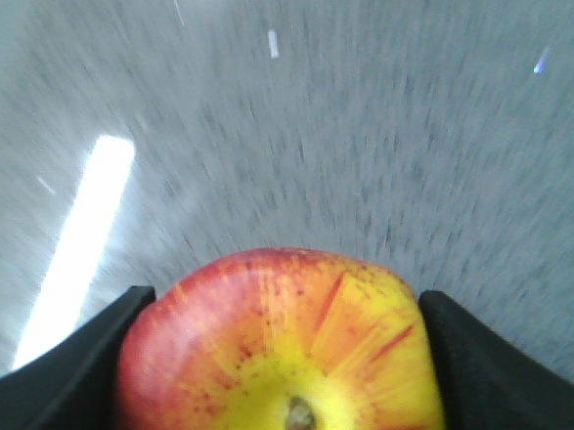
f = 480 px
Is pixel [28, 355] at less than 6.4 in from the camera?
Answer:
no
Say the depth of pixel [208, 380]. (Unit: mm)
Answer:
85
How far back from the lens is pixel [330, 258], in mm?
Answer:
97
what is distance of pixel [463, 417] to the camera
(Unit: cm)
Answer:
8.3
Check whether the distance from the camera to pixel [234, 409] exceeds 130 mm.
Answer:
no
